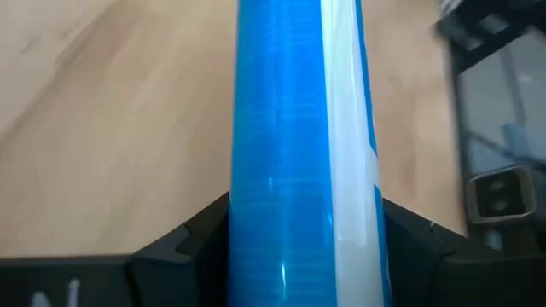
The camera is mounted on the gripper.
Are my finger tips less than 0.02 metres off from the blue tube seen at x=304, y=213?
No
